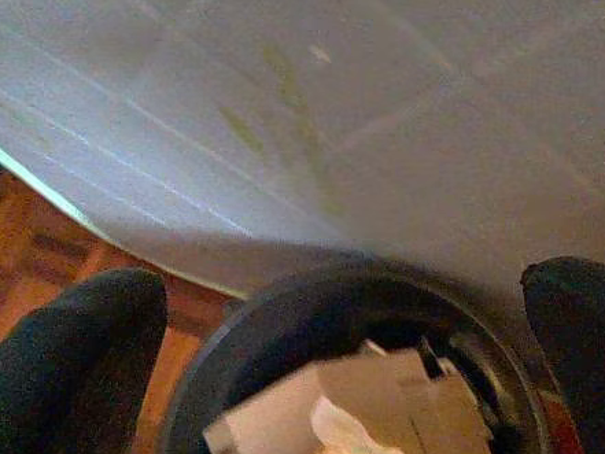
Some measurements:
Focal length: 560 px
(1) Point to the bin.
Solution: column 202, row 372
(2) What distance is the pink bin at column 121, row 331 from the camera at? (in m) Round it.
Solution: This photo doesn't show any pink bin.
